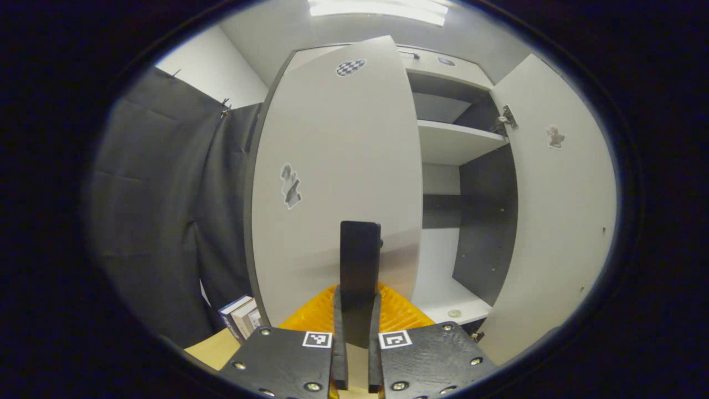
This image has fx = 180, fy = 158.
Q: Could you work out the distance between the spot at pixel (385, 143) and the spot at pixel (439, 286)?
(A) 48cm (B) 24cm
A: (A) 48cm
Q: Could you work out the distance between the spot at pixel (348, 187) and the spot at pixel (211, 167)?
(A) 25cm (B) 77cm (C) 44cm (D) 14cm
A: (B) 77cm
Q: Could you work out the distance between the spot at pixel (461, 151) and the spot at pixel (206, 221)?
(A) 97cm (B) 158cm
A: (A) 97cm
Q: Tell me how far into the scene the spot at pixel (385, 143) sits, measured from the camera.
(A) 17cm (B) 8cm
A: (A) 17cm
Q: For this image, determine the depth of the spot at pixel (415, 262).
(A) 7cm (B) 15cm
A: (B) 15cm
